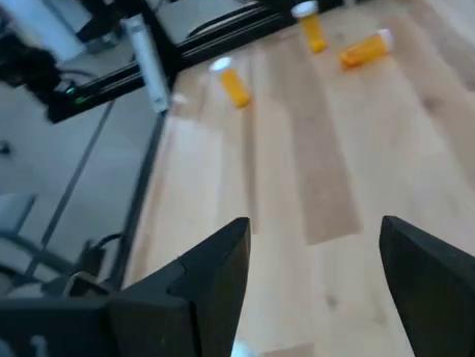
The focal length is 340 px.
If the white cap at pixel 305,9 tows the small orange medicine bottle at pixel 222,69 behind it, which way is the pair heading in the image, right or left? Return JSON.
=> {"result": "right"}
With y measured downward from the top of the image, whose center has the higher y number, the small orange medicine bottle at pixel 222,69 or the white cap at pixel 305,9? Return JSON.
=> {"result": "the small orange medicine bottle"}
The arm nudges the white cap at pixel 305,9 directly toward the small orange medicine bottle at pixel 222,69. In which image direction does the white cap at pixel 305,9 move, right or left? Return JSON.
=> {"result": "left"}
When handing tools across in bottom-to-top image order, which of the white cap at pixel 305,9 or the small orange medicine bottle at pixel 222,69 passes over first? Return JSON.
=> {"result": "the small orange medicine bottle"}
